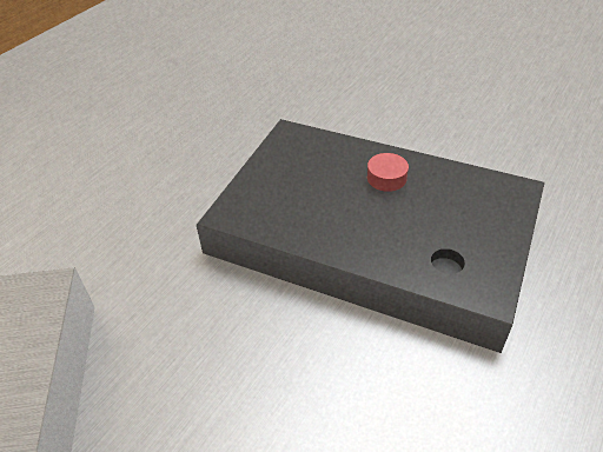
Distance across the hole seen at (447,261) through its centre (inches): 0.7
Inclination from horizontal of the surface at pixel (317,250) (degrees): 0
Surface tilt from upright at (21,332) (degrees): 90
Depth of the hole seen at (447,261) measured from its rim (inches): 0.3
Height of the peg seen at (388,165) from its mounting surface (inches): 0.4
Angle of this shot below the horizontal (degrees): 46
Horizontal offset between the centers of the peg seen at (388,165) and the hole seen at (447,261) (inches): 2.8
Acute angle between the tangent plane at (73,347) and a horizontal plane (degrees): 90
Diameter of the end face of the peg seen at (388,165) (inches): 0.9
